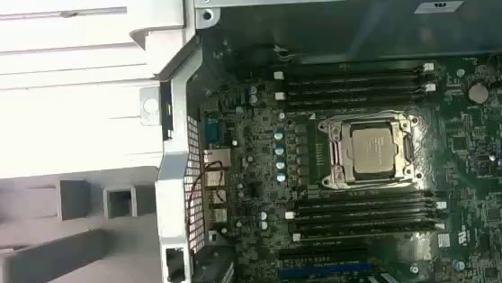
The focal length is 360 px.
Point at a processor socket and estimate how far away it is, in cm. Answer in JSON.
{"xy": [371, 145], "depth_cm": 35.3}
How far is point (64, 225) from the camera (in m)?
0.360
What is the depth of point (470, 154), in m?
0.363
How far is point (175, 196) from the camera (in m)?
0.205
